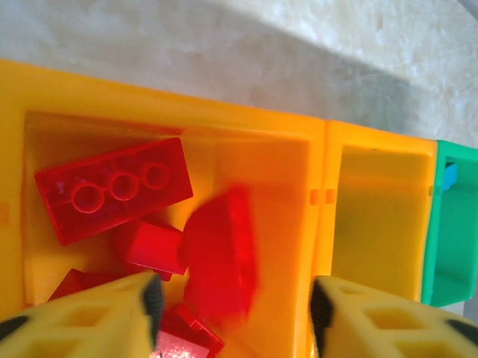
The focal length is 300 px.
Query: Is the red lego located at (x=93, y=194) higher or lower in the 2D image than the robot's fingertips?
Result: higher
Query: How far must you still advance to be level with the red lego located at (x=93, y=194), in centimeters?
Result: 4.3 cm
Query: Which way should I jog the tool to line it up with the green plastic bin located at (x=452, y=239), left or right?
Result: right
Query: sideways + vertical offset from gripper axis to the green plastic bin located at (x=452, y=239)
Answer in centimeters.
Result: 21.1 cm right; 10.3 cm down
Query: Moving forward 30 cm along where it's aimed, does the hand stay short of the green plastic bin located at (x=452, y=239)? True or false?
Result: false
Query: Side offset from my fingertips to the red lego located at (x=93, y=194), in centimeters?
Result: 6.2 cm left
